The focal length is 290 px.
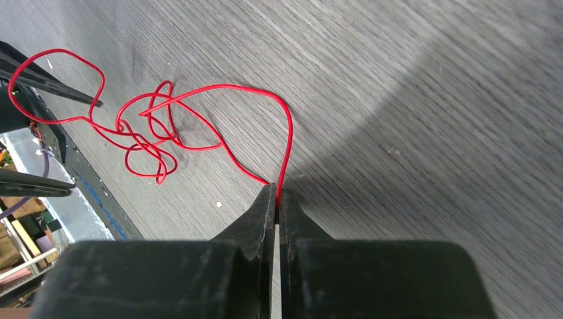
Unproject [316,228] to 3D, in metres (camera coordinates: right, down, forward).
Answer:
(0.010, 0.021, 0.089)

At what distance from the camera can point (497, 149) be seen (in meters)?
0.085

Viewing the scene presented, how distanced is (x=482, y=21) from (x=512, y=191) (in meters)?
0.051

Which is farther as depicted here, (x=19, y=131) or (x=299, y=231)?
(x=19, y=131)

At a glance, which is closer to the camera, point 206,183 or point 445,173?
point 445,173

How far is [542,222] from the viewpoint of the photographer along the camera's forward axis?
0.085m

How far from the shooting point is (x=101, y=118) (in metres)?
0.280

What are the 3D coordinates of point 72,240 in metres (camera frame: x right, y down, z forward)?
(-0.548, 0.207, 0.737)

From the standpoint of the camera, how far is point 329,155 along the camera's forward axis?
0.125 m

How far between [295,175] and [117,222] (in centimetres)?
35.5

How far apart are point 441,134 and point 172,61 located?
0.149m

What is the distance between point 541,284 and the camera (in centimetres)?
9.2

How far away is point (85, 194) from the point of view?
0.431m

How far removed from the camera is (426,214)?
0.107m

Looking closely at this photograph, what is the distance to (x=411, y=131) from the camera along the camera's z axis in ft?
0.324

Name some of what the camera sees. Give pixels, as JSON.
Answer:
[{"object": "red cable", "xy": [159, 127]}]

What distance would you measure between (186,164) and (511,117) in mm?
186

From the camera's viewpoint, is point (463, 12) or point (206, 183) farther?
point (206, 183)
